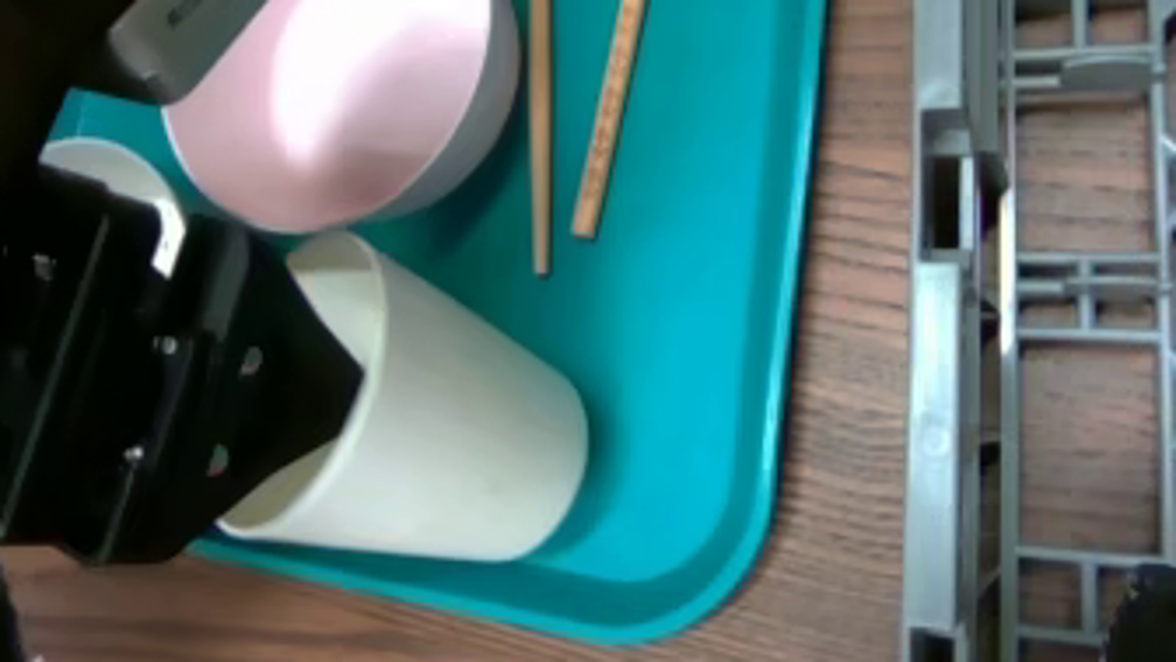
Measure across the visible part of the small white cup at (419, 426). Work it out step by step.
Real size ≈ 6.6 cm
Opposite edges: (386, 556), (453, 298)
Apparent size = √((453 - 386)² + (556 - 298)²) = 267 px
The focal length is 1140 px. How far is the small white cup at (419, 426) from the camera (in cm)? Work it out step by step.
Depth = focal length · real size / apparent size = 1140 · 6.6 / 267 = 28.2 cm
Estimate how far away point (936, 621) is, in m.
0.202
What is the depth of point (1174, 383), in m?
0.269
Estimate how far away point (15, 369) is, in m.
0.203
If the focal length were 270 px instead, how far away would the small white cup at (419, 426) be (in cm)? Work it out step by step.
Depth = focal length · real size / apparent size = 270 · 6.6 / 267 = 6.7 cm
